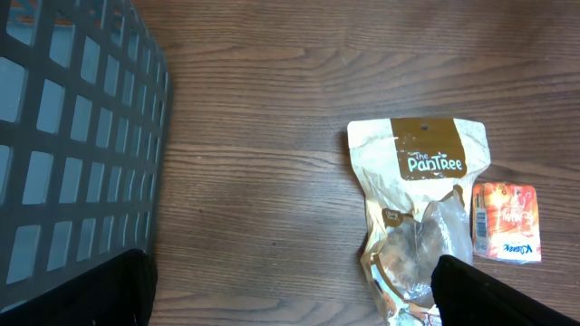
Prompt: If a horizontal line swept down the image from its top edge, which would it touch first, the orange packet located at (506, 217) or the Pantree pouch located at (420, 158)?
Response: the Pantree pouch

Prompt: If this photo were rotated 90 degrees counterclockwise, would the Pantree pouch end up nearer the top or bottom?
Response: top

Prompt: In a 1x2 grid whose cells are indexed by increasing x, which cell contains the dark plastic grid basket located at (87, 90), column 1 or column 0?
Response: column 0

